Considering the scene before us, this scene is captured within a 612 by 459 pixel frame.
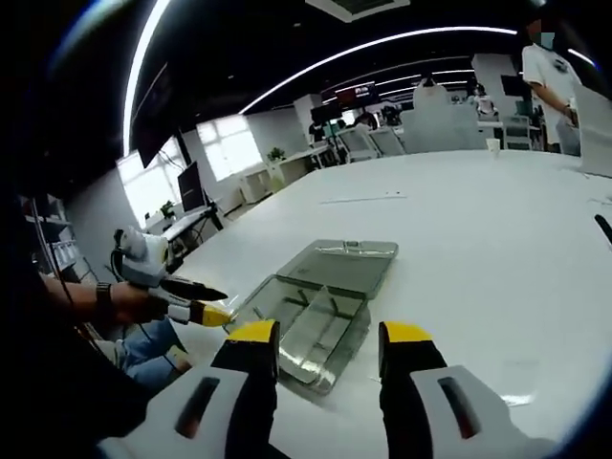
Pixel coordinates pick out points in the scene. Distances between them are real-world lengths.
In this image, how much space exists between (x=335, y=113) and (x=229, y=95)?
8.469 feet

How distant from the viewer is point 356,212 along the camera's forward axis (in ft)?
1.738

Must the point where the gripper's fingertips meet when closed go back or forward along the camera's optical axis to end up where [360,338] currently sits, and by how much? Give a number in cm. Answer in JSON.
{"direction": "forward", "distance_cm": 7.6}

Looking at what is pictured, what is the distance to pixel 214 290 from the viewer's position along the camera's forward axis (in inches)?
12.35

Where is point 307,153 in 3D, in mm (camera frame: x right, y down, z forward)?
(-301, -1721, 4078)

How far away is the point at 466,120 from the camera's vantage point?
0.759m

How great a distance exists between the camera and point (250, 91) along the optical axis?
12.645ft

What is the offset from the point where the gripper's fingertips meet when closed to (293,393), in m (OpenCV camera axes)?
(-0.042, 0.117, 0.040)

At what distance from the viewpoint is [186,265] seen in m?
0.625

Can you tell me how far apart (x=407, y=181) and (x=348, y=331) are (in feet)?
1.911

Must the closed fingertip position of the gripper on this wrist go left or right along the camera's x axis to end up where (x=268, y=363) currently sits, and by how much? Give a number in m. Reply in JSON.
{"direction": "left", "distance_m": 0.031}

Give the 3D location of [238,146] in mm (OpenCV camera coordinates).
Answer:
(-2261, -2381, 4823)

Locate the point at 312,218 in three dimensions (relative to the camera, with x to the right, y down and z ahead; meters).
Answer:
(-0.027, -0.046, 0.596)

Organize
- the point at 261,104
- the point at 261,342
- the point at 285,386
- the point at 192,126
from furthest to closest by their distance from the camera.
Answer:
the point at 261,104 > the point at 192,126 > the point at 285,386 > the point at 261,342

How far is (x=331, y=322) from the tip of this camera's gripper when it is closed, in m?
0.132

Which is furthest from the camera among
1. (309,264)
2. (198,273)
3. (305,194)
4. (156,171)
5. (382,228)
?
(156,171)

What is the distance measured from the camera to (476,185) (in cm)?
43.3

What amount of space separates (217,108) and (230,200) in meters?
2.494

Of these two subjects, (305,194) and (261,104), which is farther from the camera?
(261,104)

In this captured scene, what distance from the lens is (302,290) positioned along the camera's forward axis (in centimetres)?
28.1

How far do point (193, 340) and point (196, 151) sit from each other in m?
5.219

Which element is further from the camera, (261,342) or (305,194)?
(305,194)

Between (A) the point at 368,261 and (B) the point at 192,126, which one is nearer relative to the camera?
(A) the point at 368,261

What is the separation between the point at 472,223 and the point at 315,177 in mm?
978

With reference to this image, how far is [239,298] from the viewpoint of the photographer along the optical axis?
354 mm

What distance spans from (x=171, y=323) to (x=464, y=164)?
3.428 ft

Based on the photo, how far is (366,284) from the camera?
25.0 cm
